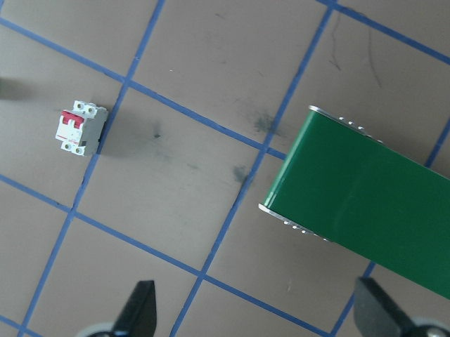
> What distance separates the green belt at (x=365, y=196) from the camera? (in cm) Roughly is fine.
45
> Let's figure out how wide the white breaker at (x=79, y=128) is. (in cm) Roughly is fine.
7
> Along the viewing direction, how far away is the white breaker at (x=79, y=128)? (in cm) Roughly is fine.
47
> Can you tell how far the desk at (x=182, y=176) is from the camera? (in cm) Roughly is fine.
54
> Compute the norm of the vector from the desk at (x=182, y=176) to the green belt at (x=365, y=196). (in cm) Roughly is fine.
28
